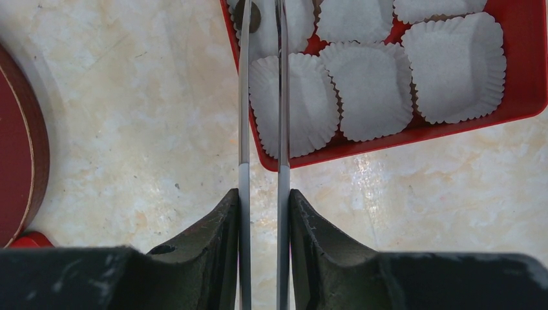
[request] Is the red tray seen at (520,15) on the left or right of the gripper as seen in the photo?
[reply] Right.
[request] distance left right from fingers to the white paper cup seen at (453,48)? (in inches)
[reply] Right by 6.1 inches.
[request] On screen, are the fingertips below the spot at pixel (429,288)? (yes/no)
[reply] No.
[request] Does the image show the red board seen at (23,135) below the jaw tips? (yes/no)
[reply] No.
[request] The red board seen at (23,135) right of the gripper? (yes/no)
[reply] No.
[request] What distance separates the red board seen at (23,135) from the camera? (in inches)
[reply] 10.9 inches.
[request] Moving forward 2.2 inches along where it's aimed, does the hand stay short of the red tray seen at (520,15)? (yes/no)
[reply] Yes.
